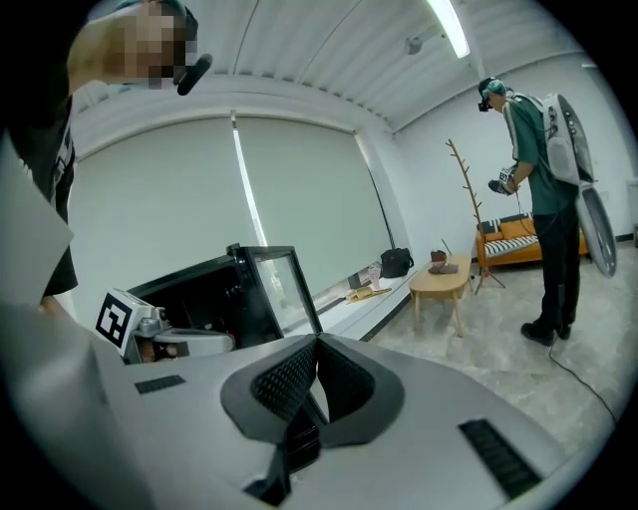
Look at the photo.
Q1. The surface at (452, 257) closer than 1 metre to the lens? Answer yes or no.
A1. No.

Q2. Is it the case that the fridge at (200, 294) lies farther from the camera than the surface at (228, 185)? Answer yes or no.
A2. No.

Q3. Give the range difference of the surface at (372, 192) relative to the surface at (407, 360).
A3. 1.83 metres.

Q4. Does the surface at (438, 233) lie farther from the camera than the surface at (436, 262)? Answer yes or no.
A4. Yes.

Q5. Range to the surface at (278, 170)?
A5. 1.24 metres.

